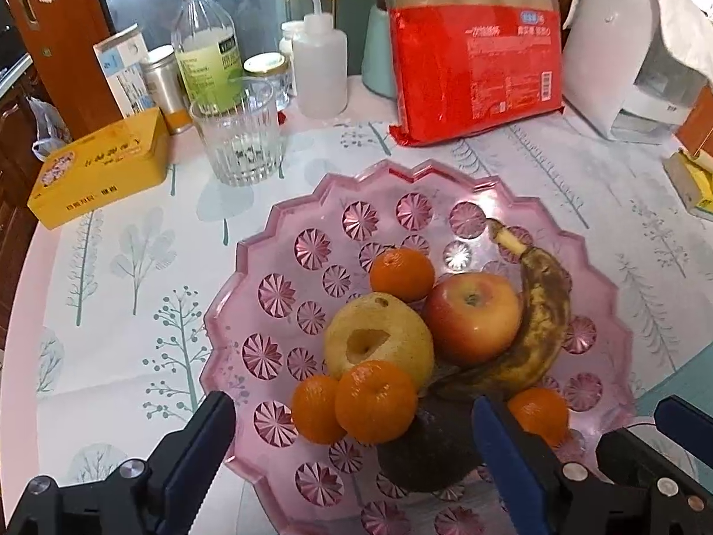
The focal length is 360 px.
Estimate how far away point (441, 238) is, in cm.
27.4
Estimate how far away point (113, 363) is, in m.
0.253
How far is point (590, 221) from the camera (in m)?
0.328
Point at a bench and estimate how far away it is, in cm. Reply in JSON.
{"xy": [119, 287], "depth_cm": 28.6}
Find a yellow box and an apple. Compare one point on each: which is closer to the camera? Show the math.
Yellow box: at (101, 167), depth ≈ 30.0 cm
Apple: at (471, 316), depth ≈ 21.4 cm
Compare the depths: 21.4 < 30.0
Closer to the camera: apple
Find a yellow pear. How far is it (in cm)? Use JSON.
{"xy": [381, 334], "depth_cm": 20.5}
